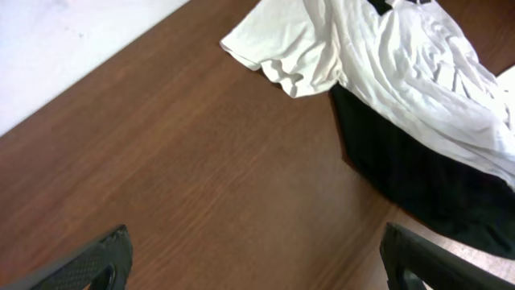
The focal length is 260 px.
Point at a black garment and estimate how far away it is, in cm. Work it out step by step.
Location: (459, 198)
Edges: (403, 207), (435, 152)
Apparent size = √((435 - 403)² + (207 - 152)²) = 64 px
True size ≈ 8.4 cm
Depth = focal length × true size / apparent size = 260 × 8.4 / 64 = 34.1 cm
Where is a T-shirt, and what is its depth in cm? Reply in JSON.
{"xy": [397, 55], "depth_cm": 37.3}
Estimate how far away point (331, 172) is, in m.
0.335
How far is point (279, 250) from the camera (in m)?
0.299
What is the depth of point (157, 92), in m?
0.348
